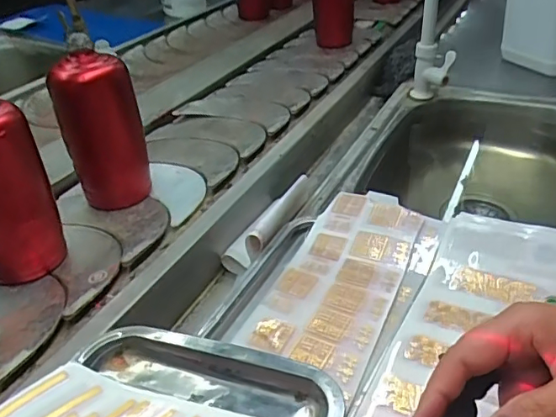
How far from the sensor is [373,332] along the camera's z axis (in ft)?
1.482

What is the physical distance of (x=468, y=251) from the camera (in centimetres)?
50.4

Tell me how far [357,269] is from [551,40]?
786mm

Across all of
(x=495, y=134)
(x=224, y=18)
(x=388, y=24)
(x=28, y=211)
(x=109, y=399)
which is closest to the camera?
(x=109, y=399)

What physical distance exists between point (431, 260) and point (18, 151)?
394 millimetres

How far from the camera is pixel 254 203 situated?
63.5cm

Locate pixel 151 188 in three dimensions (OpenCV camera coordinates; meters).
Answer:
(-0.154, -0.024, 0.655)

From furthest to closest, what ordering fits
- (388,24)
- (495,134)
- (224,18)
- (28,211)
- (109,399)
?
1. (224,18)
2. (388,24)
3. (495,134)
4. (28,211)
5. (109,399)

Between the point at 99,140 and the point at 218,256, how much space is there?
7.15 inches

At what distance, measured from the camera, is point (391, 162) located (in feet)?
3.018

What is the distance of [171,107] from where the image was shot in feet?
2.819

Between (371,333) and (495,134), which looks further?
(495,134)

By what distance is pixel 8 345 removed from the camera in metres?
0.451

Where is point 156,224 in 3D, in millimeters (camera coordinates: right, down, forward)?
(-132, 17, 580)

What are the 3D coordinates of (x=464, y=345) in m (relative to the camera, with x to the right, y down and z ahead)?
(0.098, 0.072, 0.272)

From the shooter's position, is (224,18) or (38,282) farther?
(224,18)

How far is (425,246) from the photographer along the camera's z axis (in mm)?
530

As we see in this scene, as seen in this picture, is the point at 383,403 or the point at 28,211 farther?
the point at 28,211

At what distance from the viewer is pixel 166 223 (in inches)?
22.97

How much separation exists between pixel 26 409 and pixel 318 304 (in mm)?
243

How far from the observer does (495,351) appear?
267 millimetres

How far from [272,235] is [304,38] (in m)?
0.684

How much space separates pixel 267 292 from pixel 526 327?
0.272 metres
